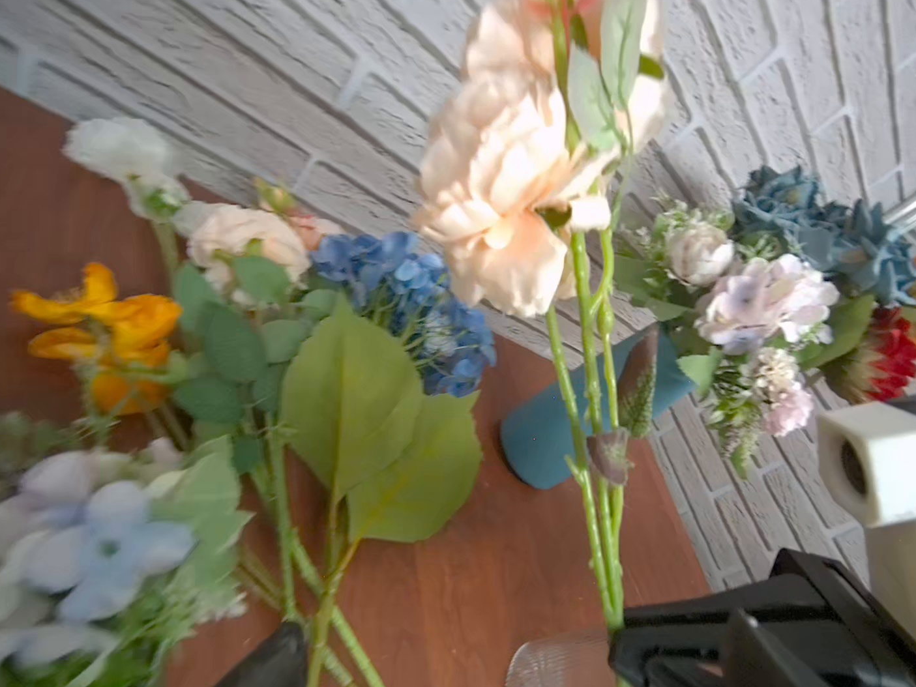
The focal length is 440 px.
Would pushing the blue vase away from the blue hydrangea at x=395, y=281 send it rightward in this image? Yes.
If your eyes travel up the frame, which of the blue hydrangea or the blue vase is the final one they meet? The blue hydrangea.
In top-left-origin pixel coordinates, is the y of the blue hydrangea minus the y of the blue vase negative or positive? Negative.
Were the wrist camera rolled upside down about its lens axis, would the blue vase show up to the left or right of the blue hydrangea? Left.
